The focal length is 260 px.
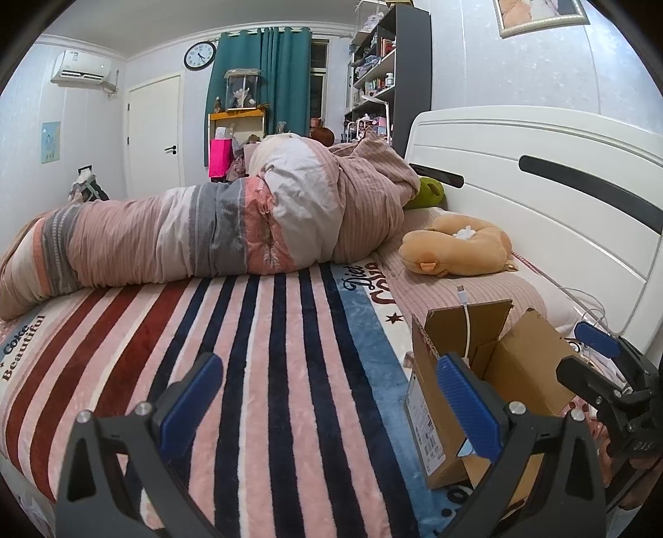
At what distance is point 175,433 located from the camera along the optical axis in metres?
0.062

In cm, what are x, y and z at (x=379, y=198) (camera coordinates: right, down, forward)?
(12.9, -21.7, 64.2)

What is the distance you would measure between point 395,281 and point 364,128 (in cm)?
192.0

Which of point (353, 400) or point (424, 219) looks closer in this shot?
point (353, 400)

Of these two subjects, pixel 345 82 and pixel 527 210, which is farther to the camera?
pixel 345 82

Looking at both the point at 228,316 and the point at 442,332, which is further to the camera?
the point at 228,316

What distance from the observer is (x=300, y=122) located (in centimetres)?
245.0

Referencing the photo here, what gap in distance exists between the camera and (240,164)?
231.5 centimetres

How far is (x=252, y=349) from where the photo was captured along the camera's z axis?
0.443 meters

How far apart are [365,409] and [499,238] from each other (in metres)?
0.566

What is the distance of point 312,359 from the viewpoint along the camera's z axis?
433 mm

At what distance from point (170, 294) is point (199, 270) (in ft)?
0.353

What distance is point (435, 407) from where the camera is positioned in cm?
22.0

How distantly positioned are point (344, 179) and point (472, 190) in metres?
0.582

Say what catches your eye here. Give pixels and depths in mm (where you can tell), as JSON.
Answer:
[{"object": "box", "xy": [518, 364], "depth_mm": 256}, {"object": "white headboard", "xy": [539, 174]}, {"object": "rolled quilt", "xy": [216, 232], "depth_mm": 588}]

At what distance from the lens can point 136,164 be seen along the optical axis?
2.324m

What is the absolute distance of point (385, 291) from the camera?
2.092 feet

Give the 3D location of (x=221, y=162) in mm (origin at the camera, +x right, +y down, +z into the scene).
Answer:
(-1137, -1221, 2260)
